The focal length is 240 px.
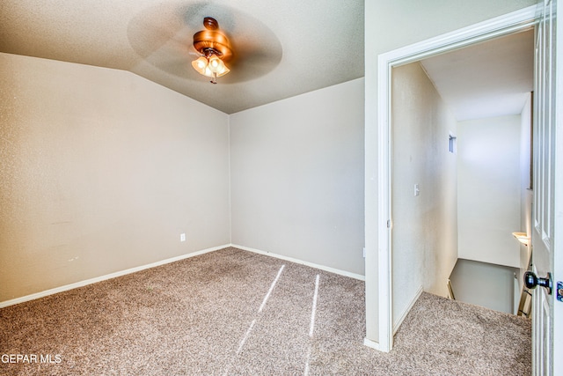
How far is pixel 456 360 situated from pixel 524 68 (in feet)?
9.46

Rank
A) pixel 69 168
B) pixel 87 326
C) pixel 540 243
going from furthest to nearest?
pixel 69 168, pixel 87 326, pixel 540 243

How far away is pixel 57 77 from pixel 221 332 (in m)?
3.22

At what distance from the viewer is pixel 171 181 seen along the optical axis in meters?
3.67

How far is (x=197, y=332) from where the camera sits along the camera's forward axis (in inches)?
76.7

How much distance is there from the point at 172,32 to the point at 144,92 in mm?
1420

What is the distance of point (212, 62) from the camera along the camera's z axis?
2.19m

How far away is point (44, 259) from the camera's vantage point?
8.69 feet

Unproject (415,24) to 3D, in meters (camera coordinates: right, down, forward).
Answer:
(0.84, -1.02, 1.53)

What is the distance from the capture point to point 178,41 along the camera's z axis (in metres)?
2.43

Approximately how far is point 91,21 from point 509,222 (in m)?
6.52

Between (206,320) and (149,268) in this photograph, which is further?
(149,268)

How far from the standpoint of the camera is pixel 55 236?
2715 millimetres

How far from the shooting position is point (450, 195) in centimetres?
421

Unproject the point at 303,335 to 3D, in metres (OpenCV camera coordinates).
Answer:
(0.17, 1.14, 1.89)

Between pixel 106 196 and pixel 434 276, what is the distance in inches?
170

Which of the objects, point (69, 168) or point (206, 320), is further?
point (69, 168)

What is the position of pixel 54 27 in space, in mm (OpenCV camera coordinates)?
(-2021, -1423, 2172)

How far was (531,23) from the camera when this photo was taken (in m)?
1.20

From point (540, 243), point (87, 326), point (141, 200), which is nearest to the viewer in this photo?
point (540, 243)

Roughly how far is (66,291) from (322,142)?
3.50 meters

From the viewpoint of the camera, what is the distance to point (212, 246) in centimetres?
419

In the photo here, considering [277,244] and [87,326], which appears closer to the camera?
[87,326]
